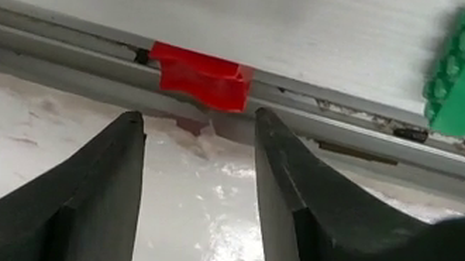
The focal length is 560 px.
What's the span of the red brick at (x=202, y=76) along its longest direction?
1.2 in
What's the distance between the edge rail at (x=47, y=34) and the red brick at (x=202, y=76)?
2.4 in
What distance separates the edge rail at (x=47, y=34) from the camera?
7.8 in
